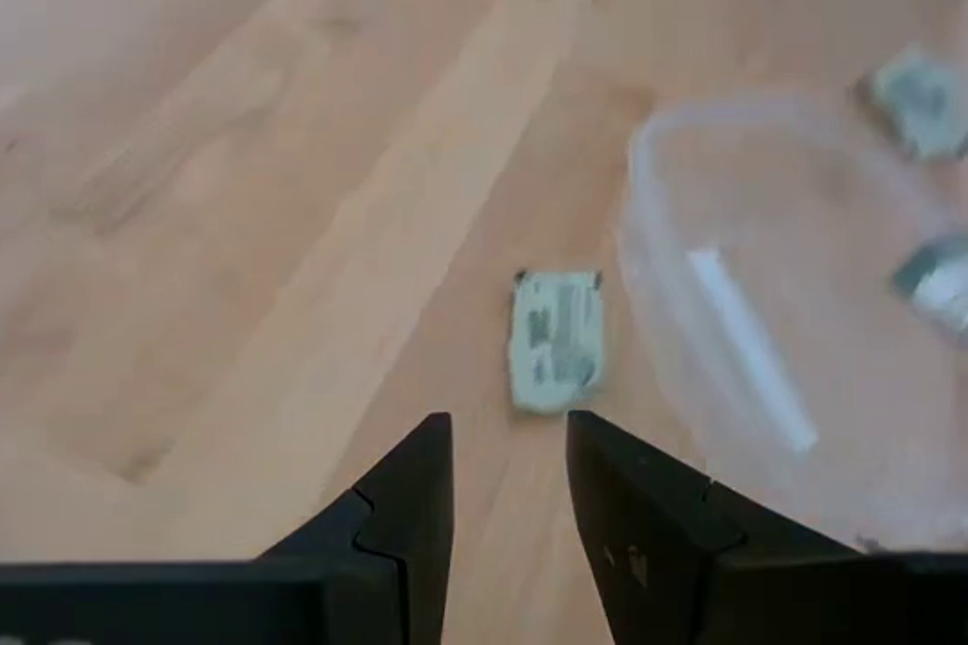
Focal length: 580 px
Which image direction, right or left, takes a centred tool toward the bin near <807, 361>? Format: JSON
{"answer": "right"}
To guard the packet near <556, 341> against a sideways collision with the white strip near <751, 350>, on which side of the packet near <556, 341> should a bumper go, right or left? Format: JSON
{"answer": "right"}
Which side edge of the image is the white strip near <751, 350> not nearer to than the packet near <556, 341>, right or left? Format: JSON
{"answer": "left"}
